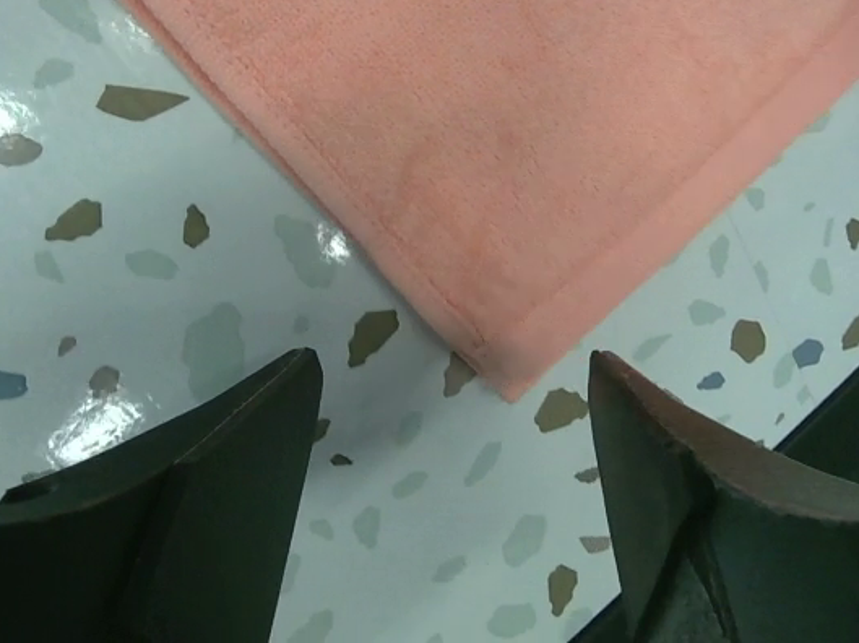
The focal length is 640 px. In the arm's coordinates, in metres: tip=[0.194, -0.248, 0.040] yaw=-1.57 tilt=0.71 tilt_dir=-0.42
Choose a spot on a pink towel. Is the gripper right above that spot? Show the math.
Pink towel: pixel (525, 70)
Going straight down, the gripper lands at: (415, 320)
Error right in the picture ≈ 0.033 m
Error up in the picture ≈ 0.070 m
Picture right, in the arm's axes = (cos(yaw), sin(yaw)) = (cos(-1.57), sin(-1.57)) = (0.001, -1.000)
Picture up, in the arm's axes = (-sin(yaw), cos(yaw)) = (1.000, 0.001)
Move = error right × picture right + error up × picture up = 0.033 × (0.001, -1.000) + 0.070 × (1.000, 0.001) = (0.070, -0.033) m
Goal = tip + move = (0.194, -0.248) + (0.070, -0.033) = (0.264, -0.281) m
Distance to move = √(0.070² + (-0.033)²) = 0.077 m
Lined up (within 0.02 m)? 0.077 ≥ 0.02, so no
